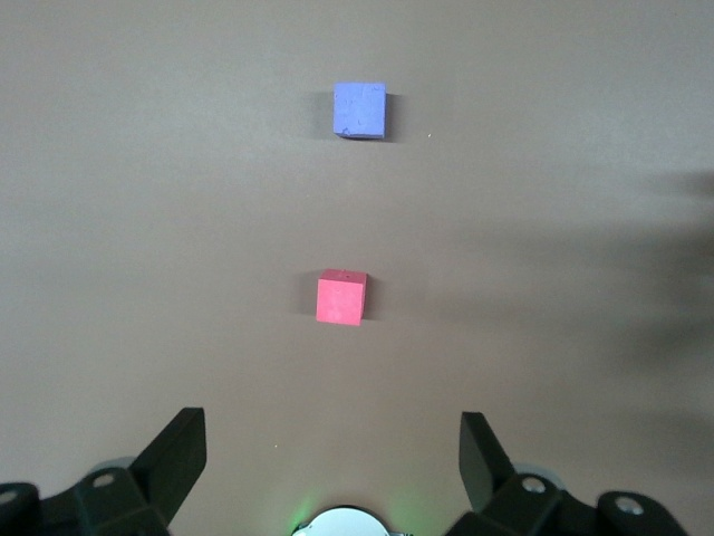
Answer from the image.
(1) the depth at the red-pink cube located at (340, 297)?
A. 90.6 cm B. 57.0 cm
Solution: B
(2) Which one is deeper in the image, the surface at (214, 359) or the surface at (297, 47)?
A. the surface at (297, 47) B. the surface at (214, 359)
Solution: B
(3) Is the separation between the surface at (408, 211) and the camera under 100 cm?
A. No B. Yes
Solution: B
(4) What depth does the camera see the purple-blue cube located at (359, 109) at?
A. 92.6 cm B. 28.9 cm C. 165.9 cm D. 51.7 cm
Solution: D
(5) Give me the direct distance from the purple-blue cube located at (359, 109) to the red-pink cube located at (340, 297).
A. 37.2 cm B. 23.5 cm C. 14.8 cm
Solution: B
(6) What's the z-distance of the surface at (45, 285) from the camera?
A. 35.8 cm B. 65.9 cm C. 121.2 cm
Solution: B
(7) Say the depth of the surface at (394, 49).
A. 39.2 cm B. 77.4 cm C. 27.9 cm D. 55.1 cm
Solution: D
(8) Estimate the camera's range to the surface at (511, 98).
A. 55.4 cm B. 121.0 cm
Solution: A
